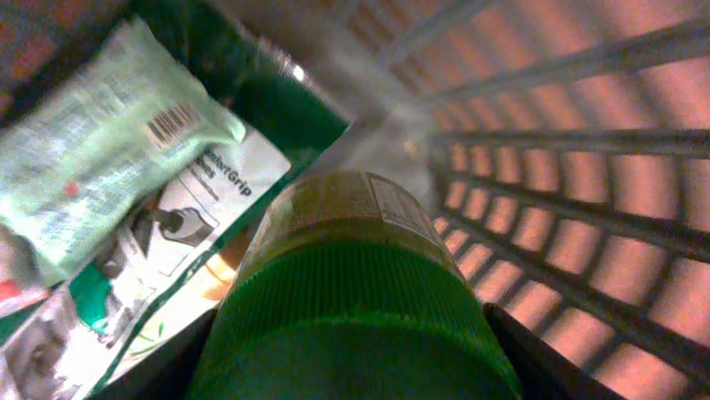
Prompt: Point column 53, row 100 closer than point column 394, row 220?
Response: no

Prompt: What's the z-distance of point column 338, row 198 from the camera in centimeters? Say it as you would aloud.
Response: ten centimetres

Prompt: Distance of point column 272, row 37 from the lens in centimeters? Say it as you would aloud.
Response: twenty-one centimetres

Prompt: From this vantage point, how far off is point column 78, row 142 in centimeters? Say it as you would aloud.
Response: seventeen centimetres

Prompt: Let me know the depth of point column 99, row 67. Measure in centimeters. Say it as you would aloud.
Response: eighteen centimetres

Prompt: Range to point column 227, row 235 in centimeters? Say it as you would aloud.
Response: nineteen centimetres

